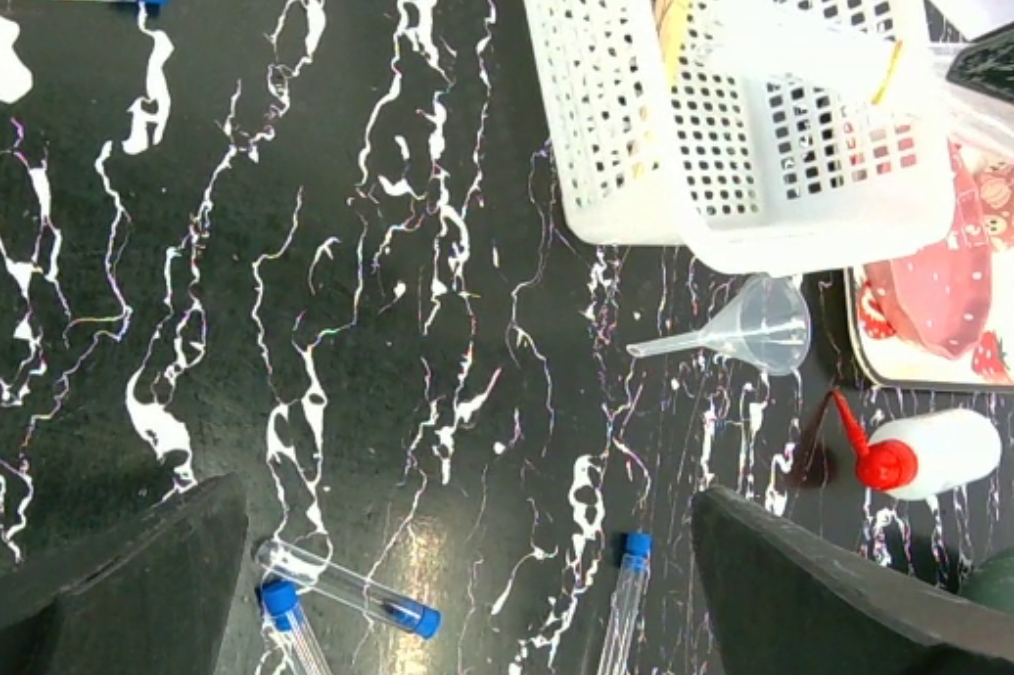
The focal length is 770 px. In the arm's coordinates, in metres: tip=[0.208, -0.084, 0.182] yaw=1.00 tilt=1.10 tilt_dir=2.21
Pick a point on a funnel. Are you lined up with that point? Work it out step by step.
Funnel: at (760, 327)
Spot straight below the gripper: (209, 490)
Error right in the image ~ 0.298 m
Error up in the image ~ 0.097 m
Image right, in the arm's axes = (cos(yaw), sin(yaw)) = (cos(1.00), sin(1.00)) = (0.540, 0.841)
Image up, in the arm's axes = (-sin(yaw), cos(yaw)) = (-0.841, 0.540)
Move = error right * image right + error up * image up = 0.298 * (0.540, 0.841) + 0.097 * (-0.841, 0.540) = (0.079, 0.303) m
New position = tip + move = (0.208, -0.084) + (0.079, 0.303) = (0.287, 0.219) m
Length of the move = sqrt(0.079**2 + 0.303**2) = 0.313 m
Lined up (within 0.02 m)? 0.313 >= 0.02, so no
